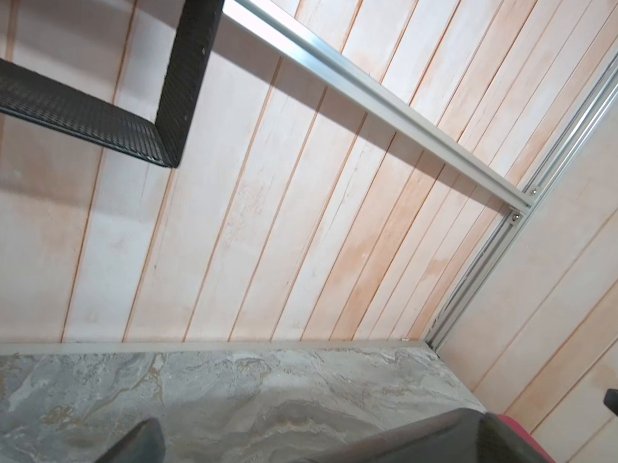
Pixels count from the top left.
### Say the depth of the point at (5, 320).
33.9 cm

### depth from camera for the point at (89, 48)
27.7 cm

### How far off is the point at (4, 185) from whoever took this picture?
29.4 cm

